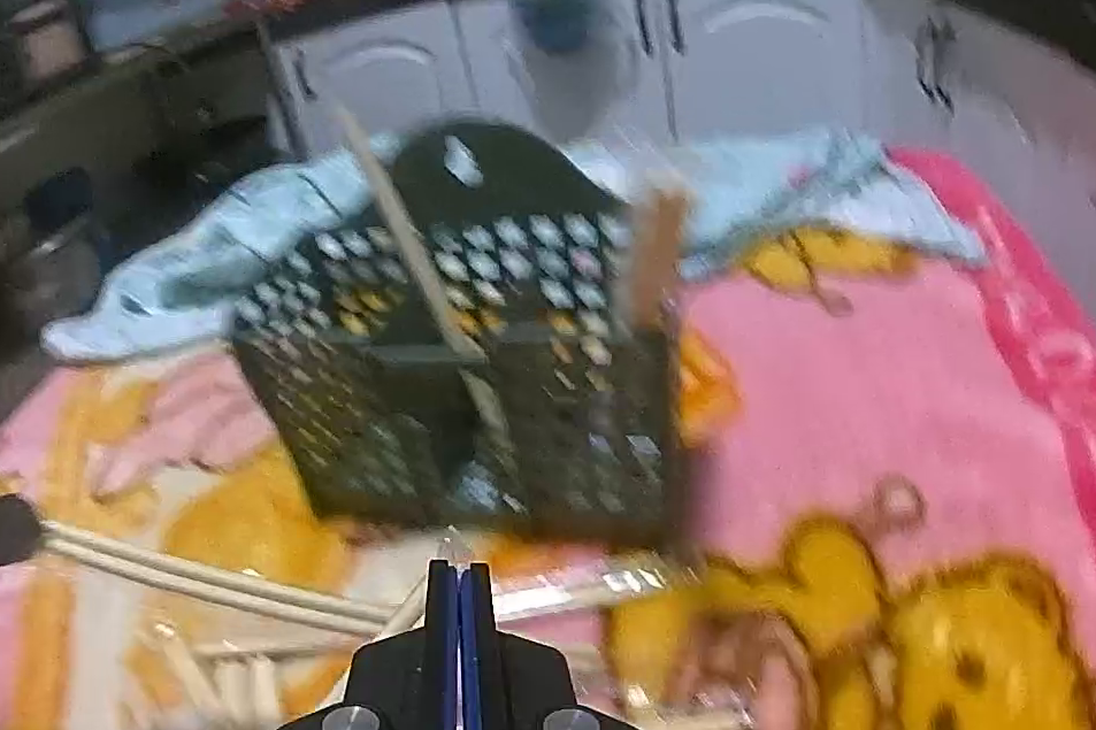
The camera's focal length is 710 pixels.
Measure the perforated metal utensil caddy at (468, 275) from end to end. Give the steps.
Real span ≈ 17.4 cm
Endpoints: (444, 525), (484, 122)
Span in the image = √((484 − 444)² + (525 − 122)²) = 405 px
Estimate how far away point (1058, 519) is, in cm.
22.6
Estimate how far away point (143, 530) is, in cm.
36.7
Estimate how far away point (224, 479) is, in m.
0.386
